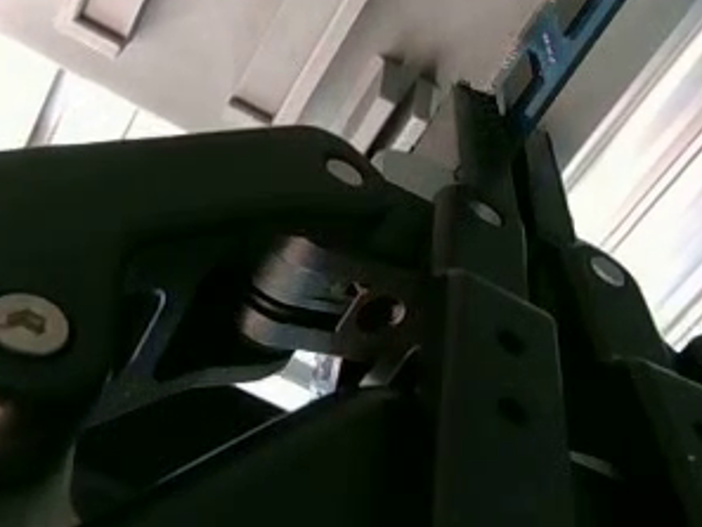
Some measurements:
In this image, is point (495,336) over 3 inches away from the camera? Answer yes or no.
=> Yes.
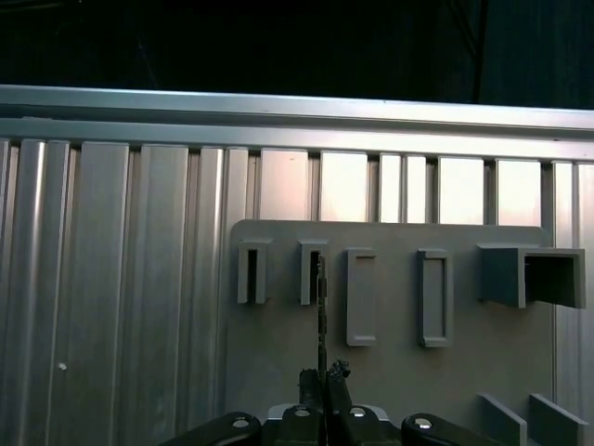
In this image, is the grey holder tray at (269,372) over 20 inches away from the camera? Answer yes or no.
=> No.
